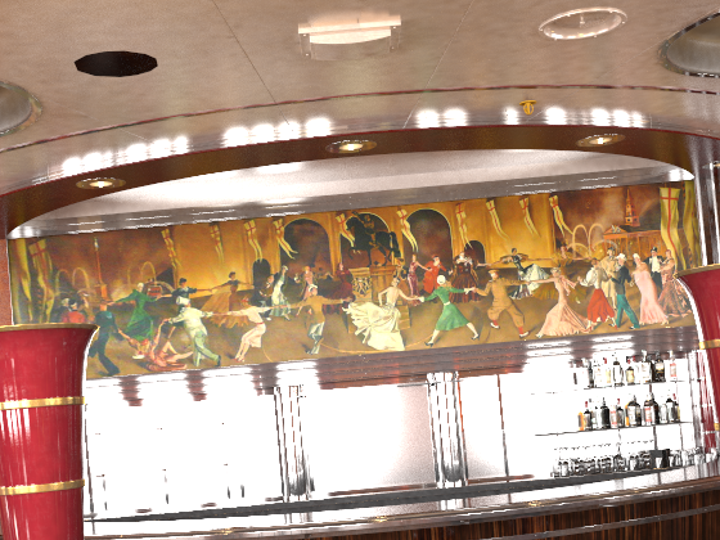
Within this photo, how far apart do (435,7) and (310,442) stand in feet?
18.5

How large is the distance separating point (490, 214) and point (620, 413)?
2.16 m

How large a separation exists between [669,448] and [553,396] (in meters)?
1.17

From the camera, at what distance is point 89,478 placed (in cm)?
1034

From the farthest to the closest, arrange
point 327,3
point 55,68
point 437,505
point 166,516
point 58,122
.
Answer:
point 166,516 → point 437,505 → point 58,122 → point 55,68 → point 327,3

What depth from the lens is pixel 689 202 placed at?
1050 cm

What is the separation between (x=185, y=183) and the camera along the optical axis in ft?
32.7

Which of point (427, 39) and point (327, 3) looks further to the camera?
point (427, 39)

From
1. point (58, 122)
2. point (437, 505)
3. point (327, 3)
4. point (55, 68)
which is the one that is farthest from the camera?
point (437, 505)

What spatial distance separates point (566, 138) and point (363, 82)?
218cm

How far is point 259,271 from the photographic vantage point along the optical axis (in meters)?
10.4

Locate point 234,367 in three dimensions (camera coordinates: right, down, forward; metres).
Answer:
(-1.13, 0.88, 10.24)

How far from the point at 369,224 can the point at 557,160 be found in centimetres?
178

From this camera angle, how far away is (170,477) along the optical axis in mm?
10354

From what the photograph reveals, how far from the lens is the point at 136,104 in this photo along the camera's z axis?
6.74m

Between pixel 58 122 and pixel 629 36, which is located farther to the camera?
pixel 58 122

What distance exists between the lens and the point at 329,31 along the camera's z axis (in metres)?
5.71

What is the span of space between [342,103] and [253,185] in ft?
10.9

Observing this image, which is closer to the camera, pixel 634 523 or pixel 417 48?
pixel 417 48

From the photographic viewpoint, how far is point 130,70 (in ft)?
22.9

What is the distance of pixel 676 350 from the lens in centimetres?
1032

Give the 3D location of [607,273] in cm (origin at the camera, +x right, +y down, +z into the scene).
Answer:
(225, 3, 1041)

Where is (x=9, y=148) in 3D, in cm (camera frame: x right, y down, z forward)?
(-226, -78, 744)
